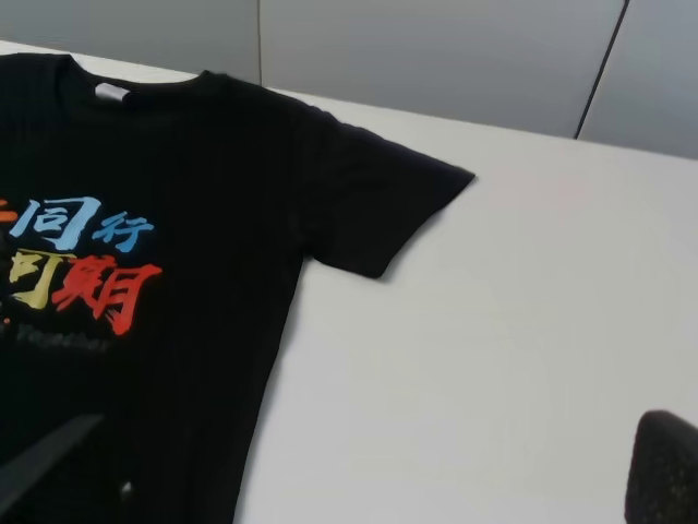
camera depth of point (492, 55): 72 cm
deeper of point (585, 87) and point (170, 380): Point (585, 87)
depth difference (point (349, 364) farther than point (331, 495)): 6 cm
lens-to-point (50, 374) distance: 44 cm
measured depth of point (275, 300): 49 cm
